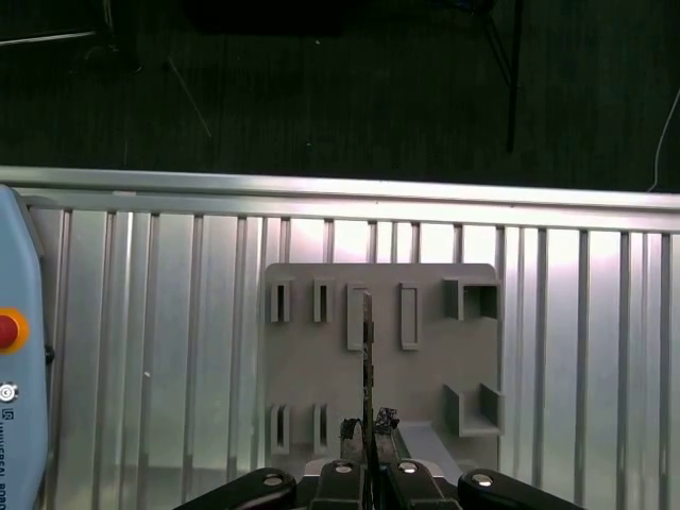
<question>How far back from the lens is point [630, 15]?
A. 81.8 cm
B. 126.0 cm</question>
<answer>B</answer>
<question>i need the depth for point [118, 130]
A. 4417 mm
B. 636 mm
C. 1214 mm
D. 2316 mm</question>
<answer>C</answer>
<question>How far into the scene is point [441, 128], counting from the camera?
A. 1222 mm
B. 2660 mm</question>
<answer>A</answer>
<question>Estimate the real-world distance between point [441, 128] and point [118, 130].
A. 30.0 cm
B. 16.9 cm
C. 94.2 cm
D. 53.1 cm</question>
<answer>C</answer>
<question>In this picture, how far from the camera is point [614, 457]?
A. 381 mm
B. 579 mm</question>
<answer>A</answer>
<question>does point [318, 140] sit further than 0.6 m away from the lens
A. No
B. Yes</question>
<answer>B</answer>
